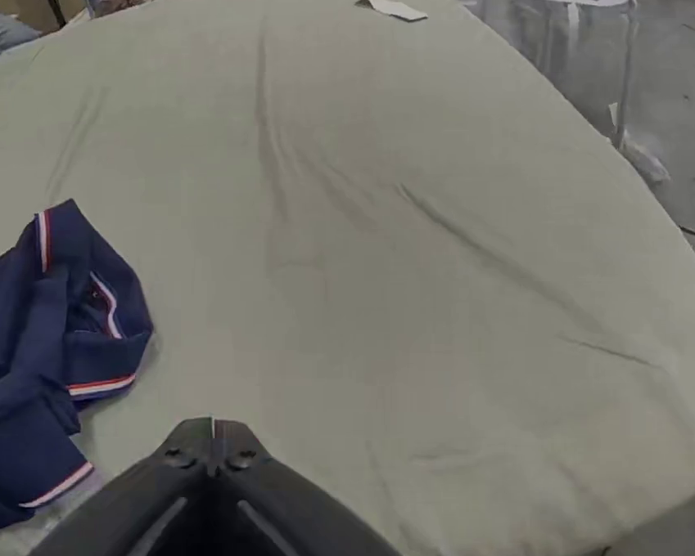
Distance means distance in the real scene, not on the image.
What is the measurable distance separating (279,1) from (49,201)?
0.608 metres

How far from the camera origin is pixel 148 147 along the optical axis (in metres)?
0.481

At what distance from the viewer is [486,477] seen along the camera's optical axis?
0.251m

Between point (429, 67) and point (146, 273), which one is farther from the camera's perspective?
point (429, 67)

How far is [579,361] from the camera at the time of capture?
291 mm

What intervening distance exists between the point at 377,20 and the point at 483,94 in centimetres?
27.8

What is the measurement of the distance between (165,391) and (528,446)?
0.759 ft

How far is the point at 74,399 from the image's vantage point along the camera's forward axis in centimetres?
26.8

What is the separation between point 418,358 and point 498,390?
0.181 ft

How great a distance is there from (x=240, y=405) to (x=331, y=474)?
73 millimetres

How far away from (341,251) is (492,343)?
133 mm

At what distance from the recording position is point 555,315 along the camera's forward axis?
31.4 cm

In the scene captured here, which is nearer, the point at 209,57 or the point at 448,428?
the point at 448,428

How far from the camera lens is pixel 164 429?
0.888 ft

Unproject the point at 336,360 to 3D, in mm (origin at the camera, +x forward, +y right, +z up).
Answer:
(302, -6, -53)

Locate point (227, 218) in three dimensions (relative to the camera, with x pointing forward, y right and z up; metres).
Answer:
(0.393, -0.104, 0.051)

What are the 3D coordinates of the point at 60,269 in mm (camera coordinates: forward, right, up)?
(291, -204, 3)

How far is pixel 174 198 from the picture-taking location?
41.6 cm

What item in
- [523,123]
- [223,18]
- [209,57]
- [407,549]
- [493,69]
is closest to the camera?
[407,549]

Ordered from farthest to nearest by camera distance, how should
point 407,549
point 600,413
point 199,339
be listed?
point 199,339 → point 600,413 → point 407,549

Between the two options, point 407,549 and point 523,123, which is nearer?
point 407,549

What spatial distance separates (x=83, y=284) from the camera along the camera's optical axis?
30.4 cm

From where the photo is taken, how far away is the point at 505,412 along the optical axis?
0.901ft
